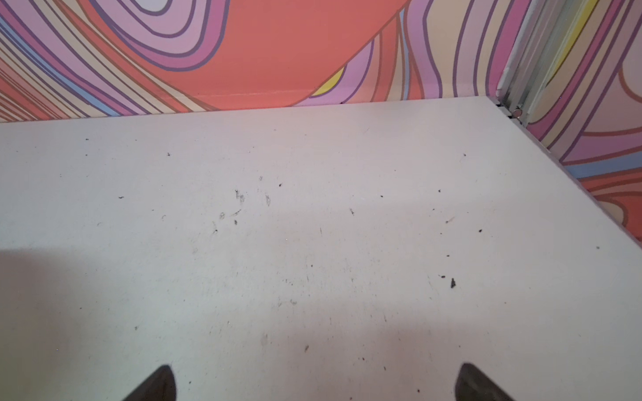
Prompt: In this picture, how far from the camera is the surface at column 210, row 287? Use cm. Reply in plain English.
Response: 19.8 centimeters, roughly.

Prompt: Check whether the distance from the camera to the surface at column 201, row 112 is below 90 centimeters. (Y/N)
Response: Y

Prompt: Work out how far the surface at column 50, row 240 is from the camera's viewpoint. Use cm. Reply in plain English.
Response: I'd estimate 23.1 centimeters.

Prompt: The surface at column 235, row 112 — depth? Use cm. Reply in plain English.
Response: 36.9 centimeters from the camera.

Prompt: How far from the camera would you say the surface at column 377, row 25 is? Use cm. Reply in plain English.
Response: Looks like 35.3 centimeters.

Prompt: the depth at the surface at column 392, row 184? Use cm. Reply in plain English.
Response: Close to 26.7 centimeters.

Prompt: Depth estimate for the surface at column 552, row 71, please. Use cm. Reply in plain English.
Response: Roughly 36.5 centimeters from the viewpoint.

